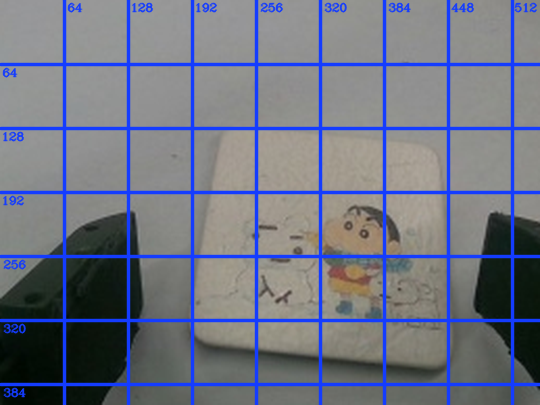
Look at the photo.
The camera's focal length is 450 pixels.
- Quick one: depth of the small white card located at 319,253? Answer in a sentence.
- The small white card located at 319,253 has a depth from the camera of 11 centimeters.
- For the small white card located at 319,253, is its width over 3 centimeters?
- yes
